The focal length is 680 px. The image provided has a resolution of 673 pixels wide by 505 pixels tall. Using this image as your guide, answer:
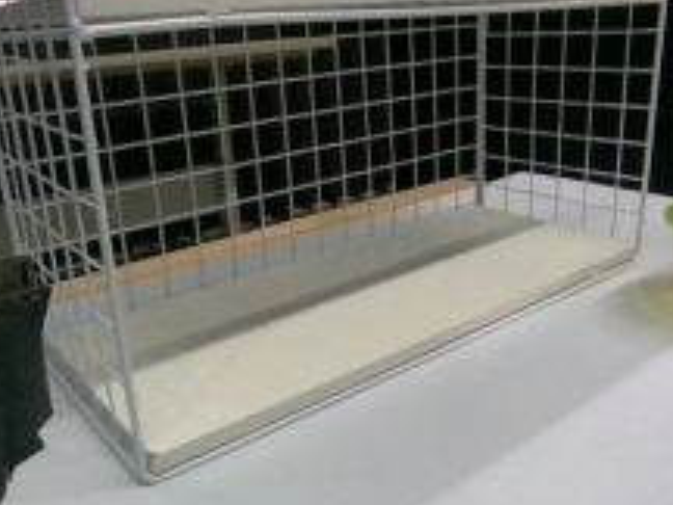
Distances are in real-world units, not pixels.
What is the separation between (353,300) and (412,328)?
2.02 inches

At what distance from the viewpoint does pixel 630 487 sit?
0.282 metres

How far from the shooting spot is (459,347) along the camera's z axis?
0.401 metres

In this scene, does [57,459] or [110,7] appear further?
[57,459]

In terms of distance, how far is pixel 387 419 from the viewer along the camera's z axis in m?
0.335

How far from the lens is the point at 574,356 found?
38.8cm

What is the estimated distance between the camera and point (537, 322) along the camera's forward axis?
0.429 metres

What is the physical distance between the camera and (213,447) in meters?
0.308

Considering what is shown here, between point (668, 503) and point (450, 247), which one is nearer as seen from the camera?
point (668, 503)

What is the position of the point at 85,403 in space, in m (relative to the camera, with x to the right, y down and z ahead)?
(-0.131, 0.079, 0.346)

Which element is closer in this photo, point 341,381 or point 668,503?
point 668,503

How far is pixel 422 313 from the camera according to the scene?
41.5cm

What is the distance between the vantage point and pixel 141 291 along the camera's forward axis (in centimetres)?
46.4

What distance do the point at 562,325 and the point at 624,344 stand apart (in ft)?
0.127

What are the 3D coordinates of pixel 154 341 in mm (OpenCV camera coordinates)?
(-106, 52, 388)

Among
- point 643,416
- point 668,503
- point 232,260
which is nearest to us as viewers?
point 668,503

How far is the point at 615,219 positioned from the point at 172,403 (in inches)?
15.85

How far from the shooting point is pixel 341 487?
0.939 feet

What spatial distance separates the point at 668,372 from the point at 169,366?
268mm

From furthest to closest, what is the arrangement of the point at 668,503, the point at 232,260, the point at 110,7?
1. the point at 232,260
2. the point at 668,503
3. the point at 110,7

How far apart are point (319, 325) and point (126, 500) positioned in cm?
15.7

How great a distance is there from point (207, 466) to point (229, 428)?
0.063 feet

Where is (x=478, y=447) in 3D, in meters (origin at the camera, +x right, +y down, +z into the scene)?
(0.065, 0.090, 0.312)
